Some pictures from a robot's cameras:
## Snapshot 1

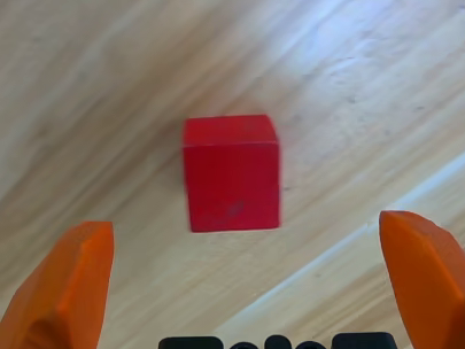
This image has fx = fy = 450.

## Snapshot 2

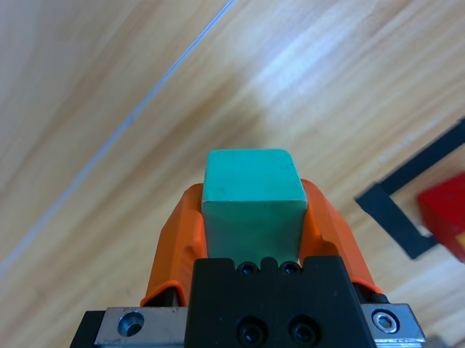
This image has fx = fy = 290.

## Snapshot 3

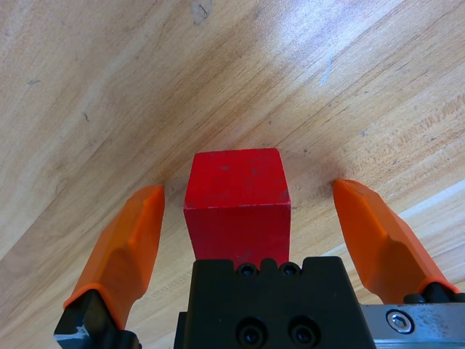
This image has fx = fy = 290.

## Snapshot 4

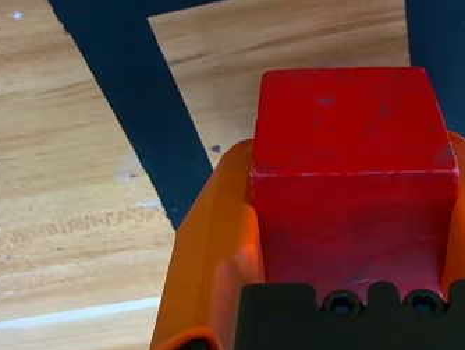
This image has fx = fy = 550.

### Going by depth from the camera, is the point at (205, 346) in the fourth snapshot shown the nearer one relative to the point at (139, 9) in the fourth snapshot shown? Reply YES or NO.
YES.

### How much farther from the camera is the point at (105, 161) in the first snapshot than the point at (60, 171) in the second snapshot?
42 millimeters.

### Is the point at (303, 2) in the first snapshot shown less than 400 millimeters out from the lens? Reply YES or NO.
YES.

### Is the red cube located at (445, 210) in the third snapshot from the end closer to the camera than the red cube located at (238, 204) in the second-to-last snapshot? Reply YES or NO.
NO.

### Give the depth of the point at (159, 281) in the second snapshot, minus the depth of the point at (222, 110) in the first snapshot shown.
-129 millimeters.

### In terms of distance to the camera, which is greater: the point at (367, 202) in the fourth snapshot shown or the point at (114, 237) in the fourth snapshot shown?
The point at (114, 237) in the fourth snapshot shown.

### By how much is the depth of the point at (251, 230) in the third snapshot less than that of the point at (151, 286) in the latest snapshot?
104 millimeters.

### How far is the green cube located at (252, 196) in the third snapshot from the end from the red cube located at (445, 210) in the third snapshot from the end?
Roughly 163 millimeters.

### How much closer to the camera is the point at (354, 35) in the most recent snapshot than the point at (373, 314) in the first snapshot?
134 millimeters.

